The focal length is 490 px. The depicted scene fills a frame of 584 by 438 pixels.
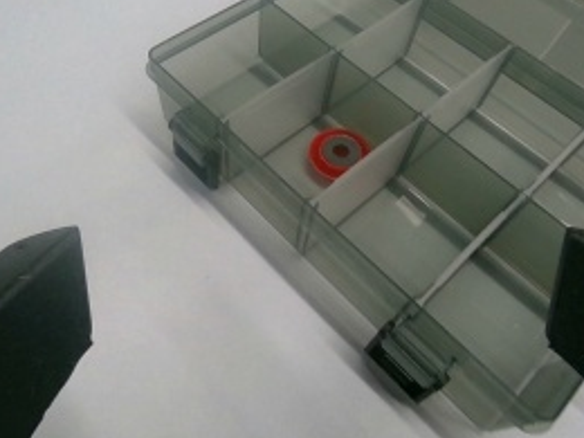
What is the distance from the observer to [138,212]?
0.687 ft

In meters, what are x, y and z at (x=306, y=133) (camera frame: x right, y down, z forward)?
(0.007, -0.041, 0.237)

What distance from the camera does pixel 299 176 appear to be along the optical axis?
0.23 m

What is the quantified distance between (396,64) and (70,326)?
229mm

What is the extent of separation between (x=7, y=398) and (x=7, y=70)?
9.00 inches

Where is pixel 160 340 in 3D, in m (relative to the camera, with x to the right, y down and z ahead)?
(-0.050, 0.046, 0.184)

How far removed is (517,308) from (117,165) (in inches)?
7.22

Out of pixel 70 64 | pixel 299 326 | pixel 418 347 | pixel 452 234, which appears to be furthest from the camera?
pixel 70 64

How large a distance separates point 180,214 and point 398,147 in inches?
3.76

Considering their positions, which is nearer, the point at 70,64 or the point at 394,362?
the point at 394,362

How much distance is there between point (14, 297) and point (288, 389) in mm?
129

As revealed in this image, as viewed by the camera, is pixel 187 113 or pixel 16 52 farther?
pixel 16 52

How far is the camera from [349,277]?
0.578ft

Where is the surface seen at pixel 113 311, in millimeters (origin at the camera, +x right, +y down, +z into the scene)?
(-70, 36, 187)

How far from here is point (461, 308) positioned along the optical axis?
0.657 ft

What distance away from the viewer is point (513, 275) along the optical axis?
0.683 ft

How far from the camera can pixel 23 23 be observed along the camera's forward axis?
0.851ft

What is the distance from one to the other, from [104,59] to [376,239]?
16.7 cm

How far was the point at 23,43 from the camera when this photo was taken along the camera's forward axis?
252 millimetres

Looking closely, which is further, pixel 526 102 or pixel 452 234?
pixel 526 102

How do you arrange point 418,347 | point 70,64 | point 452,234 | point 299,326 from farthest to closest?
1. point 70,64
2. point 452,234
3. point 299,326
4. point 418,347

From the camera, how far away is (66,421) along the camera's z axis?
0.546 ft

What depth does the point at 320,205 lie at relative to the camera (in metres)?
0.18
